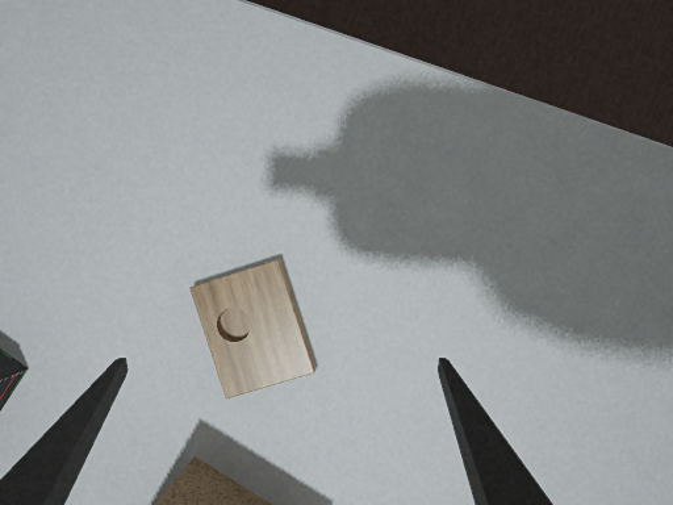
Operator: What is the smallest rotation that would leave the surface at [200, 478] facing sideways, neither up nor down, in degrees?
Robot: 0
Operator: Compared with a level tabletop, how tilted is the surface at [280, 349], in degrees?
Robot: 0
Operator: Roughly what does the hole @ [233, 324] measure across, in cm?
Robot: 1.8
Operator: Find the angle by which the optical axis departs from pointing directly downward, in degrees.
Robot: 5
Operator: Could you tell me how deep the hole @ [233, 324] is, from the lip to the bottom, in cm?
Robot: 0.6
